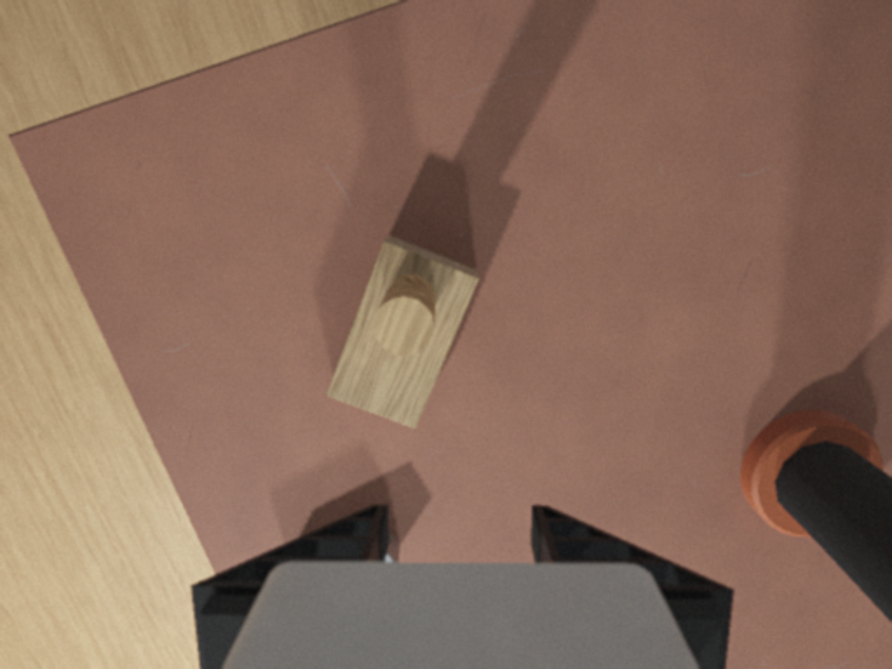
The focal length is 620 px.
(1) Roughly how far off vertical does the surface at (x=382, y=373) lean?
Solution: 90 deg.
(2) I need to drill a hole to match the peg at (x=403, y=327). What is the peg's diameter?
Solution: 0.031m.
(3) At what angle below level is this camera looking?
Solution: 75 deg.
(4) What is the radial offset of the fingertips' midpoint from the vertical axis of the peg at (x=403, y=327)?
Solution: 0.030m.
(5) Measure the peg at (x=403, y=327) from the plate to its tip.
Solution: 0.068m.
